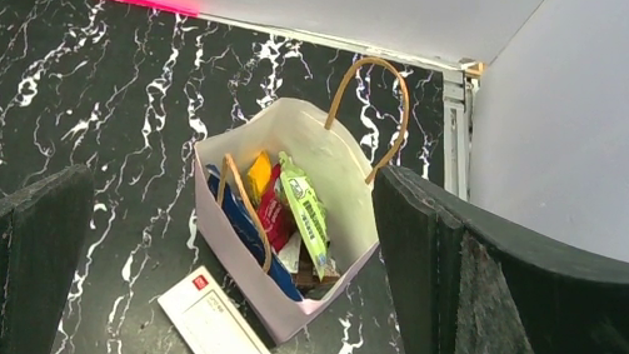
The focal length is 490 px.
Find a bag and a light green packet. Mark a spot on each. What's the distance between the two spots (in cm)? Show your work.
Bag: at (291, 126), depth ≈ 42.8 cm
Light green packet: at (298, 194), depth ≈ 39.7 cm
Difference in the image plane ≈ 5.4 cm
Depth difference = 42.8 - 39.7 = 3.1 cm
Total distance = √(difference in the image plane² + depth difference²) = √(5.4² + 3.1²) = 6.2 cm
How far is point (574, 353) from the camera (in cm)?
6.2
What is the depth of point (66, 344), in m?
0.470
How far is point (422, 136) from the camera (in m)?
0.645
